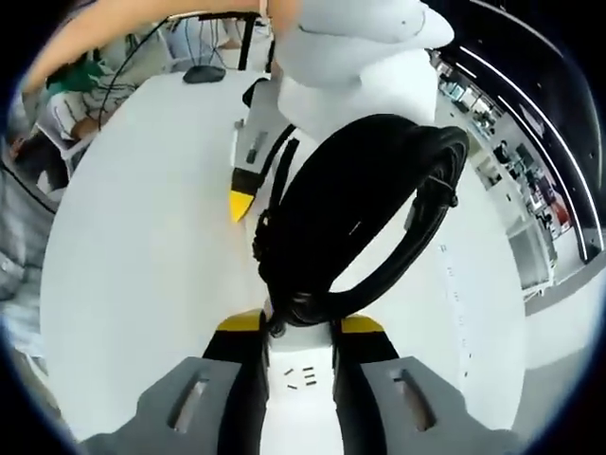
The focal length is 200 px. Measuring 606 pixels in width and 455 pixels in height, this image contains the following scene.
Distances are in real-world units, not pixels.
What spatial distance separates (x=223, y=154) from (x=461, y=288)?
429mm

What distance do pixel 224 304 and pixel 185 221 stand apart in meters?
0.094

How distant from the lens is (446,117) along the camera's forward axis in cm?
165.1

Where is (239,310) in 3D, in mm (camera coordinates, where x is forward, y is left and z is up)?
(163, 56, -76)

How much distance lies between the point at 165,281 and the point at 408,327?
0.267m

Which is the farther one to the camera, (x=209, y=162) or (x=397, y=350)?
(x=209, y=162)

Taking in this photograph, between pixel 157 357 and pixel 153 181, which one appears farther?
pixel 153 181

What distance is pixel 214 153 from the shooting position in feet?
0.768

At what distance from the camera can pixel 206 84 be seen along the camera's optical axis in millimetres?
311

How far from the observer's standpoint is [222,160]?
23.3cm

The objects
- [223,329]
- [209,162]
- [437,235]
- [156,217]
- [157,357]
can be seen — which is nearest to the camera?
[223,329]

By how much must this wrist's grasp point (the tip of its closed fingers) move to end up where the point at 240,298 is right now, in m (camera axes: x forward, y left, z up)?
(0.042, 0.067, -0.010)

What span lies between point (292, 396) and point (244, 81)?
0.547 meters

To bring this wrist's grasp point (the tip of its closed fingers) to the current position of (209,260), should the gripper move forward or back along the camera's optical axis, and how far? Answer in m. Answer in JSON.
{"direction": "forward", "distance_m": 0.047}

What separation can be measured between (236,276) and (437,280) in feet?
0.900

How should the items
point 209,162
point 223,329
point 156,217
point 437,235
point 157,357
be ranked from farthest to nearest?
1. point 437,235
2. point 209,162
3. point 156,217
4. point 157,357
5. point 223,329

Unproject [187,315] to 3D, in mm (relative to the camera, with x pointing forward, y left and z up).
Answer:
(144, 100, -79)

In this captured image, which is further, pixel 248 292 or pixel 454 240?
pixel 454 240

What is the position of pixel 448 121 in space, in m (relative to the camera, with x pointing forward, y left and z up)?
(1.642, -1.732, 1.231)

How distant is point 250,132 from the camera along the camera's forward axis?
0.416ft

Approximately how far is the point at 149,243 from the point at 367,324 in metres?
0.200

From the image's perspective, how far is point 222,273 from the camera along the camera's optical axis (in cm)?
17.4

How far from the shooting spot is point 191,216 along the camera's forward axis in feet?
0.614

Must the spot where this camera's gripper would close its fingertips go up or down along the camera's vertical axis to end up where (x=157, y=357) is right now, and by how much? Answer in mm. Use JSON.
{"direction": "down", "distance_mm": 61}

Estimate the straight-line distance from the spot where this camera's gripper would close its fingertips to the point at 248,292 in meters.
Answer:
0.076

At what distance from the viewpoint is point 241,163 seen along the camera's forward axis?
145 millimetres

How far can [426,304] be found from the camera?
215mm
